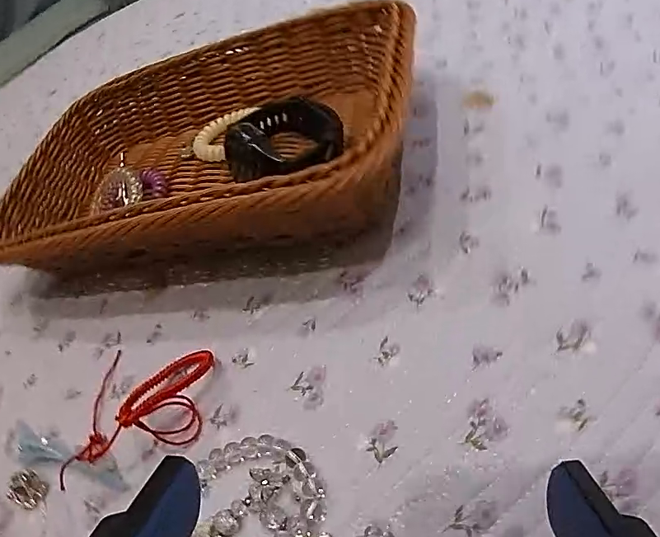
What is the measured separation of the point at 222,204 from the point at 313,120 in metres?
0.10

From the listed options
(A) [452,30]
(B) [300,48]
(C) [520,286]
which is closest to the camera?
(C) [520,286]

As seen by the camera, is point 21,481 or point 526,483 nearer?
point 526,483

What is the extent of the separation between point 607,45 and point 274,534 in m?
0.39

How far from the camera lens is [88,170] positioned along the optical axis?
374 mm

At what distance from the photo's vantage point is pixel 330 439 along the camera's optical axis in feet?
0.59

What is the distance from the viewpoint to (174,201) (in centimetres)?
21.8

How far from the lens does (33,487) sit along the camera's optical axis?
20.6cm

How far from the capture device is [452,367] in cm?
18.3

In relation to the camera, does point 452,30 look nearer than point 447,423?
No

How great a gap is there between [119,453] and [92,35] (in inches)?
35.75

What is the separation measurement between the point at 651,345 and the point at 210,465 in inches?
7.06

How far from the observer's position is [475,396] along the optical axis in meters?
0.17

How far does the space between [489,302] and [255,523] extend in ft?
0.41

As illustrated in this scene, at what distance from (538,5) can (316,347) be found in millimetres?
385

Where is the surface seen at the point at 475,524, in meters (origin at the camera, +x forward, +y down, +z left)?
(0.141, 0.080, -0.045)

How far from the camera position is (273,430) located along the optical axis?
7.57 inches

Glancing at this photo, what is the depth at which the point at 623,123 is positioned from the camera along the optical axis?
0.25 meters

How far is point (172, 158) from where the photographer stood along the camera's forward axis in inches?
13.17

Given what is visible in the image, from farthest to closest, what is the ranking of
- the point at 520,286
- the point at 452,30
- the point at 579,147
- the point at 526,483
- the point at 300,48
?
the point at 452,30 → the point at 300,48 → the point at 579,147 → the point at 520,286 → the point at 526,483

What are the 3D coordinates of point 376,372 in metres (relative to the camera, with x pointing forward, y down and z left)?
(0.194, 0.040, -0.018)

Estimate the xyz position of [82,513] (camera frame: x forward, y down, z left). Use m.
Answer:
(0.189, 0.105, 0.114)

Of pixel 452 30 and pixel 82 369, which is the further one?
pixel 452 30
